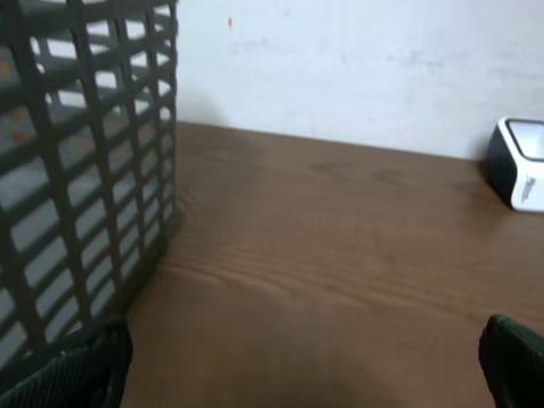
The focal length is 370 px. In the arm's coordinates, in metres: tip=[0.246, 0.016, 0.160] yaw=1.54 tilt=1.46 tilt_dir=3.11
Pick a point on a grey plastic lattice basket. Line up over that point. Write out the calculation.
Grey plastic lattice basket: at (57, 210)
Where the gripper would land: below the image
Gap right in the image ≈ -0.119 m
Gap up in the image ≈ 0.087 m
Image right, in the arm's axes = (cos(yaw), sin(yaw)) = (cos(1.54), sin(1.54)) = (0.031, 1.000)
Image up, in the arm's axes = (-sin(yaw), cos(yaw)) = (-1.000, 0.031)
Move = gap right × image right + gap up × image up = -0.119 × (0.031, 1.000) + 0.087 × (-1.000, 0.031) = (-0.091, -0.116) m
Goal = tip + move = (0.246, 0.016) + (-0.091, -0.116) = (0.155, -0.100) m
Distance to move = √((-0.091)² + (-0.116)²) = 0.147 m
Lined up before the move (within 0.02 m)? 0.147 ≥ 0.02, so no
